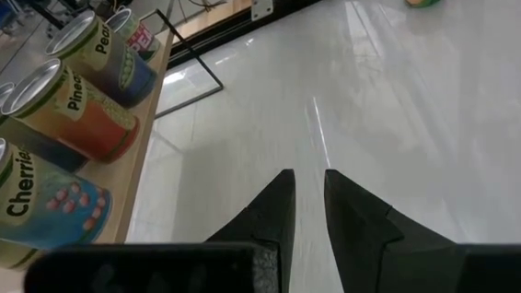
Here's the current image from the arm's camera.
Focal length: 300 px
1. The small can at pixel (55, 102) would vanish from the frame earliest under a pan in which direction, right or left?
right
2. If someone wrongly assumed the silver-topped can at pixel (125, 24) and the small can at pixel (55, 102) were equally far from the camera, would they underestimate or overestimate how big the silver-topped can at pixel (125, 24) is compared with the small can at pixel (55, 102)?
underestimate
3. Does dragging the small can at pixel (55, 102) leftward take it away from the middle of the image?
yes
4. If the lens is focused on the silver-topped can at pixel (125, 24), should I tell the photographer to turn the focus nearer or farther to sharpen the small can at pixel (55, 102)?
nearer
